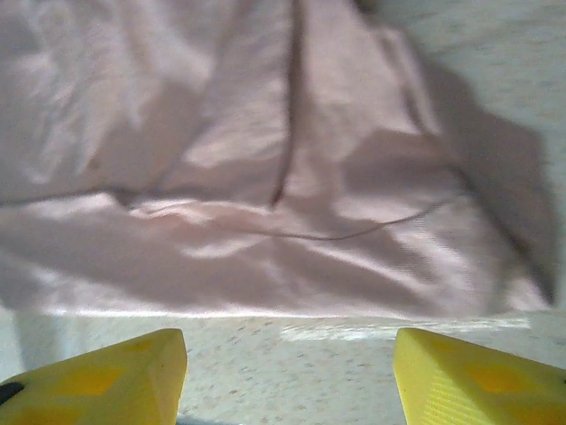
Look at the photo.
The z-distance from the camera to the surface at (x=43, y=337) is 41.4 cm.
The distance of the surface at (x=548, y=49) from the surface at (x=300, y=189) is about 13.6 cm.
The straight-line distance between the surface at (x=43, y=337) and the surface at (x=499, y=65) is 51.3 cm.
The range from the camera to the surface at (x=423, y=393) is 7.5 cm.
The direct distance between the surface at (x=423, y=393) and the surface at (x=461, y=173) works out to 12.9 cm.
